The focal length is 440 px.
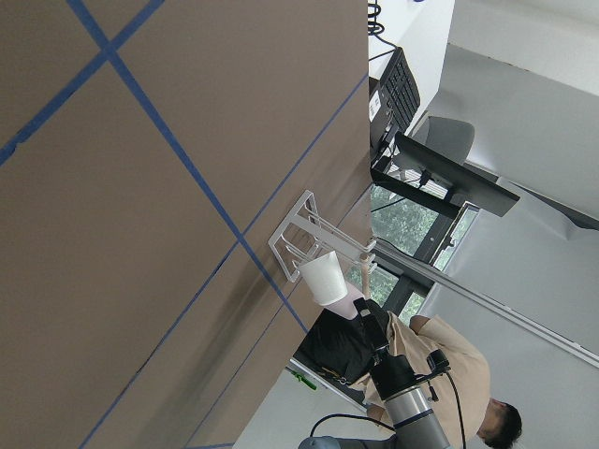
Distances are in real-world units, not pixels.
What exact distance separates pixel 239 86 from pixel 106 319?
0.320 metres

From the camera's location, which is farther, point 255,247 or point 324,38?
point 255,247

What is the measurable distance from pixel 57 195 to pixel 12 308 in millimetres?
115

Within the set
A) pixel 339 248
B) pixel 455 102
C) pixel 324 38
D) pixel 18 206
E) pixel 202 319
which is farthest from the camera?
pixel 455 102

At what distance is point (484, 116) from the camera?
255.2 centimetres

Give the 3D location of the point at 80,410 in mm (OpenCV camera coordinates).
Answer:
(-285, 238, 564)

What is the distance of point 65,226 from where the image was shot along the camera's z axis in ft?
1.320

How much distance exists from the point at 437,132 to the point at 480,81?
338mm

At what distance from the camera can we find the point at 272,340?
112.7 cm

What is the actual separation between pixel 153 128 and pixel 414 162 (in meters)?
0.893

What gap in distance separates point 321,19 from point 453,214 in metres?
0.796

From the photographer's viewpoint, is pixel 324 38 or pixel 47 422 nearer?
pixel 47 422

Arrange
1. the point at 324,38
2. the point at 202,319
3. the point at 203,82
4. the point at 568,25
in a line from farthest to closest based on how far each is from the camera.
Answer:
the point at 568,25
the point at 202,319
the point at 324,38
the point at 203,82

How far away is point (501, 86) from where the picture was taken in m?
2.298

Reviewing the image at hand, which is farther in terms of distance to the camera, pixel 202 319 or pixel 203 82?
pixel 202 319

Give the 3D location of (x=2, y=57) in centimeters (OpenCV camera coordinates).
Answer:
(-20.1, -11.4, 29.1)

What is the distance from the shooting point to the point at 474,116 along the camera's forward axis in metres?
2.593

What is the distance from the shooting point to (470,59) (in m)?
2.272

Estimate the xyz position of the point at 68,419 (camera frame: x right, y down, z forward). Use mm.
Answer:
(-293, 245, 550)

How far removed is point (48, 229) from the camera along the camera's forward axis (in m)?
0.389

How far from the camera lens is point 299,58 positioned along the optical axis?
0.599 m

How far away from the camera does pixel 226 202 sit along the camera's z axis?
0.620 m

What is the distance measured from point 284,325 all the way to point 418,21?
91.0 centimetres
